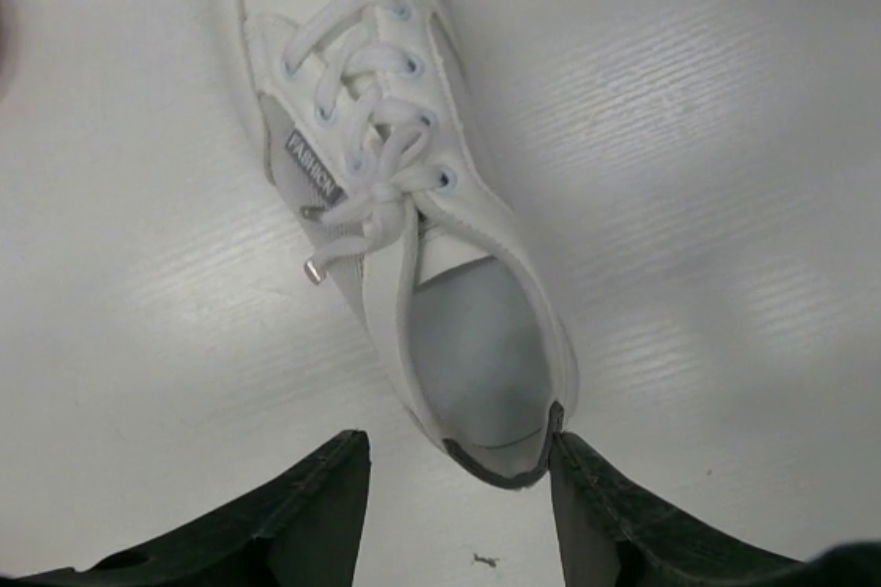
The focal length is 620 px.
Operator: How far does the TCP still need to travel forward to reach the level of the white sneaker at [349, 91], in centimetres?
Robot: 10.8 cm or so.
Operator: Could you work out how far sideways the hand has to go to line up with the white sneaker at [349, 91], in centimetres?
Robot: Something like 3.5 cm to the left.
